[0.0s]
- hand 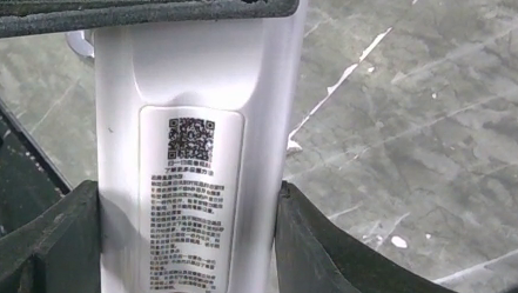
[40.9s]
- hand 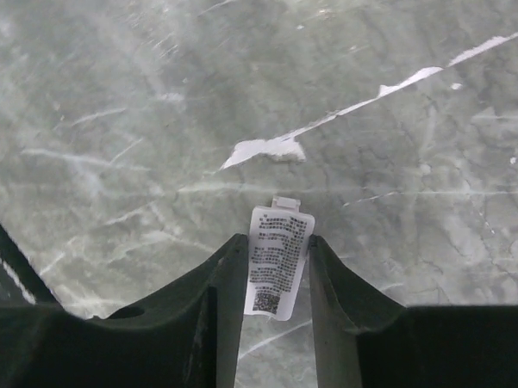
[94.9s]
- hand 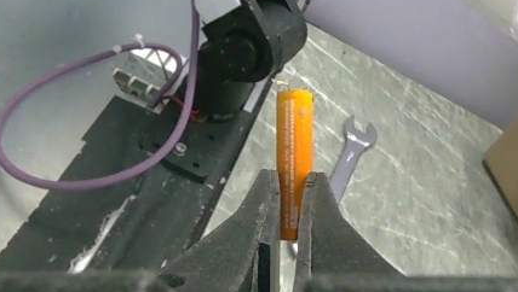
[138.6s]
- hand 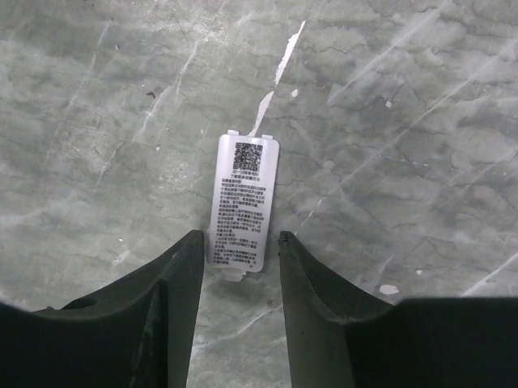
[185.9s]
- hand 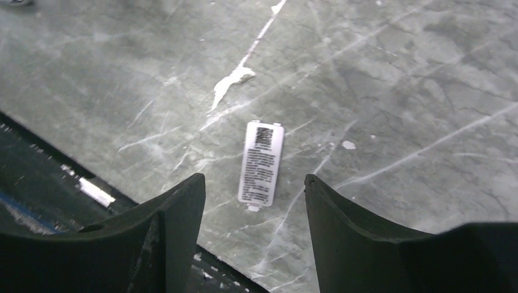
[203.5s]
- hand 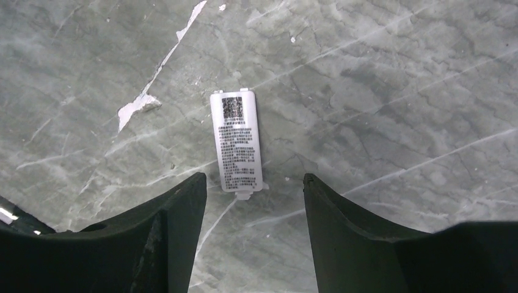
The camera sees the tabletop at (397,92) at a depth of 13.2 cm.
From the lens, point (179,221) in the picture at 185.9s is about 10.3 cm away.
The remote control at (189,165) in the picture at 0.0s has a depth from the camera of 12.0 cm.
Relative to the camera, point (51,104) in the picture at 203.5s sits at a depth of 15.3 cm.
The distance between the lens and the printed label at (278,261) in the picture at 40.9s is 15.8 cm.
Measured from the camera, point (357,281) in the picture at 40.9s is 9.3 cm away.
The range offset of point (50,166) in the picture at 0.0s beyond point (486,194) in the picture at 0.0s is 8.1 cm.
